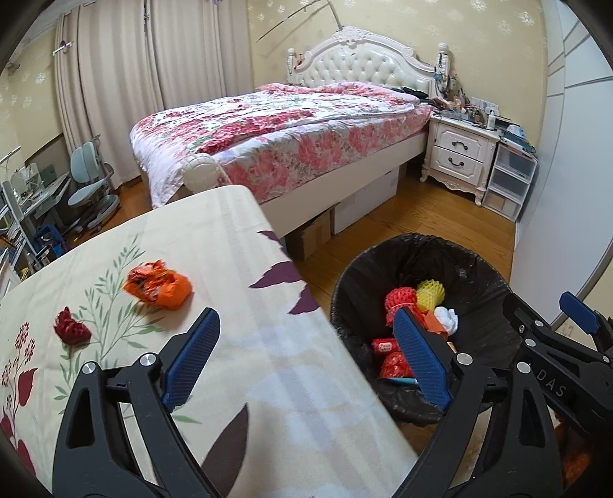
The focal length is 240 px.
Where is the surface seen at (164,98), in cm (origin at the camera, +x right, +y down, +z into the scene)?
(-161.2, -168.4, 190.8)

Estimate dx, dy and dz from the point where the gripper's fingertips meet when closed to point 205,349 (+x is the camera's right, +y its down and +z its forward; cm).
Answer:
(-4.6, 1.2, -3.7)

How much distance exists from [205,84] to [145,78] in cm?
78.3

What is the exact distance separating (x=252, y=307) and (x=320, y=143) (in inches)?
28.32

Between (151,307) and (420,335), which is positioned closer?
(420,335)

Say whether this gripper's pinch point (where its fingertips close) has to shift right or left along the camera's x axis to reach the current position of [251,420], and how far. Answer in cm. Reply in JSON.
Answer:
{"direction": "left", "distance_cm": 3.5}

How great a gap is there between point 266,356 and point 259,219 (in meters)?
0.173

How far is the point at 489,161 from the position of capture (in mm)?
1178

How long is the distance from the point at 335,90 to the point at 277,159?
4.585 feet

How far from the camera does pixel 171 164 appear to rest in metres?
0.531

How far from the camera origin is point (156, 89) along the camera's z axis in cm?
177.5

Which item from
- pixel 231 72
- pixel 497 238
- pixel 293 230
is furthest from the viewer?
pixel 231 72

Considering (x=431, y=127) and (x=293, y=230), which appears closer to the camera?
(x=293, y=230)

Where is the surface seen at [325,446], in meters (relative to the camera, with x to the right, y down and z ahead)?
(0.011, 0.121, 0.105)

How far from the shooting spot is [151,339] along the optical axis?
157 millimetres

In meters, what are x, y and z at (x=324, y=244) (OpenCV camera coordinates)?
(0.084, -0.013, 1.185)

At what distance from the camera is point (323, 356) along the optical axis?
0.155 meters

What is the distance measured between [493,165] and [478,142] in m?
0.200

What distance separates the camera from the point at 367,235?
1.226 m

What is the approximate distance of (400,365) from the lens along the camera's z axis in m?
0.257

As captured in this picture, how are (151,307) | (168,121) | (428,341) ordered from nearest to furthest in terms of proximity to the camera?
(428,341)
(151,307)
(168,121)

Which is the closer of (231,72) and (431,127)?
(431,127)

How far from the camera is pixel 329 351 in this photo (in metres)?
0.158

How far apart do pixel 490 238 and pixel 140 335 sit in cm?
162.2

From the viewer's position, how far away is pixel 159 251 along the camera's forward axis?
0.243 metres

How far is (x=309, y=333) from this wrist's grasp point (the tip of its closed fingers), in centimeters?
4.9

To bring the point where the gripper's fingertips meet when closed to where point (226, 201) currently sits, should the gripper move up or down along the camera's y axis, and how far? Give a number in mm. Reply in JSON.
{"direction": "up", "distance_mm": 101}
